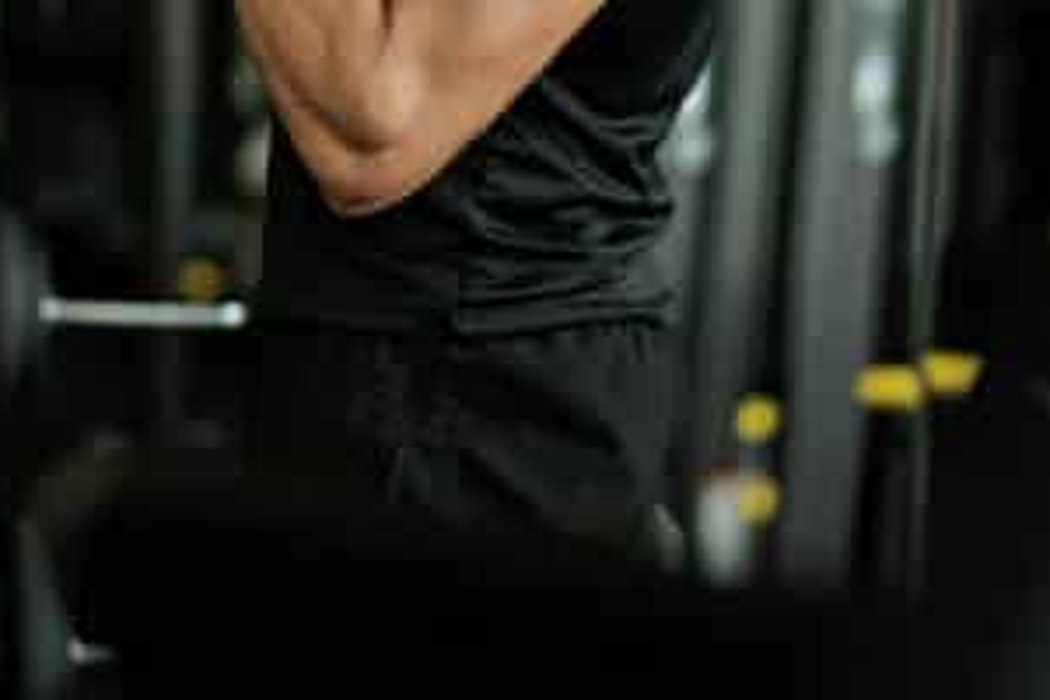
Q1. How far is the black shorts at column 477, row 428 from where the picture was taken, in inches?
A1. about 123.3 in

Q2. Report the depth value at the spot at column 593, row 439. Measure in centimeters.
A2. about 318.6 cm

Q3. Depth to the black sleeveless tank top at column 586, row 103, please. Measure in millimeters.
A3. about 3011 mm

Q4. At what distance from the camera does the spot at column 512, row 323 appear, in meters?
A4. about 3.118 m

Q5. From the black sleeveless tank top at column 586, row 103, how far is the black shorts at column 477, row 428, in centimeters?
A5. about 28.7 cm

